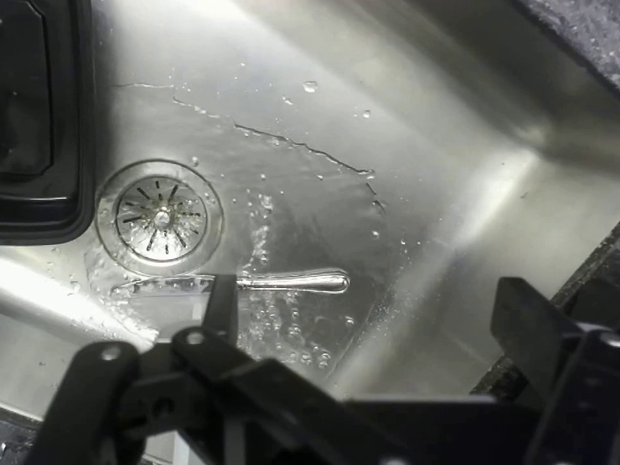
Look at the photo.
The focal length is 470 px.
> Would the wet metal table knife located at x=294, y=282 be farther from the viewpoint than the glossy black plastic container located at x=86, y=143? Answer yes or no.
Yes.
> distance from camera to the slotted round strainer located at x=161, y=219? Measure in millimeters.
425mm.
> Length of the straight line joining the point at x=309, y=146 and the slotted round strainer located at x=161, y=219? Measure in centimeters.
15.0cm.
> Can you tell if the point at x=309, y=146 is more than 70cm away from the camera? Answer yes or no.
No.
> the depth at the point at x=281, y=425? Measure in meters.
0.082m.
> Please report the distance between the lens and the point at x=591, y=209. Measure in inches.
14.7in.
